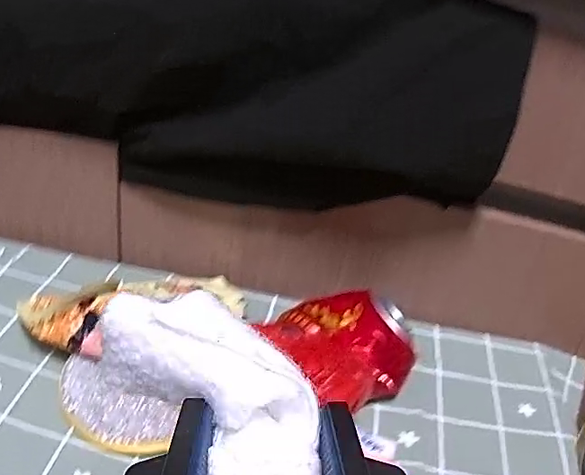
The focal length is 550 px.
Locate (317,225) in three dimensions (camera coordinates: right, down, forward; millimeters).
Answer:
(21, -10, 451)

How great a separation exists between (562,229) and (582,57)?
144mm

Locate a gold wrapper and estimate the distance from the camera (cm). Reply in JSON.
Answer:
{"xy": [73, 313], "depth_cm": 34.4}

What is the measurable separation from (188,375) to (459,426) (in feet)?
1.014

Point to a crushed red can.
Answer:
[351, 347]

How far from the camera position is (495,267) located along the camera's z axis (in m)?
0.442

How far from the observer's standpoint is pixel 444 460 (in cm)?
33.6

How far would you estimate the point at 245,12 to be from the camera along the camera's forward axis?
36.2cm

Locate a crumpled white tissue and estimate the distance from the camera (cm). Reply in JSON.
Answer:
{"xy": [252, 437], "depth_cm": 10.6}

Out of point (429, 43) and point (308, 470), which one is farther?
point (429, 43)

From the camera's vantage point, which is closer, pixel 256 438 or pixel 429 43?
pixel 256 438

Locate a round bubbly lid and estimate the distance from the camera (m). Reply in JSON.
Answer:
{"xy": [118, 415], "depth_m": 0.313}

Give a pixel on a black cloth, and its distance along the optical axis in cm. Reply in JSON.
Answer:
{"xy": [172, 69], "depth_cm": 38.4}

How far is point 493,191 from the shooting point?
16.64 inches

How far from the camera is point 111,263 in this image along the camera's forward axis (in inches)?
18.91

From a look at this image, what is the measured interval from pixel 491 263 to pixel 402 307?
0.088 meters

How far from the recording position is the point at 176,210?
18.38 inches

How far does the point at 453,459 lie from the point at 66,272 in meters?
0.349

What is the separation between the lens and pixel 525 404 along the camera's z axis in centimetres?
39.1

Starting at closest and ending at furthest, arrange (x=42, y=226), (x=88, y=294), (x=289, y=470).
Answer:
(x=289, y=470) < (x=88, y=294) < (x=42, y=226)

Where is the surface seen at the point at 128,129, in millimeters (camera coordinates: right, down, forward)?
(-131, -88, 427)

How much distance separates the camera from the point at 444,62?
35.8 cm
